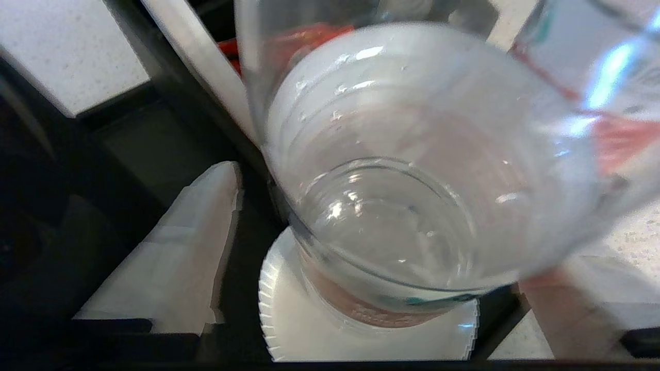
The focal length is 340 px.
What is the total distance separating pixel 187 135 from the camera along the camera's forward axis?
216mm

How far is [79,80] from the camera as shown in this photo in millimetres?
239

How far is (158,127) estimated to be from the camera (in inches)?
8.47

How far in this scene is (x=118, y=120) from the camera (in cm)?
21.6

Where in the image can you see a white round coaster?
(330, 330)

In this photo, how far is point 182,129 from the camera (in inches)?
8.48

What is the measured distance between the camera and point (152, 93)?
0.22 meters

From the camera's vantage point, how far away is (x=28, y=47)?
257 mm

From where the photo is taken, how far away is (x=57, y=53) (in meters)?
0.25
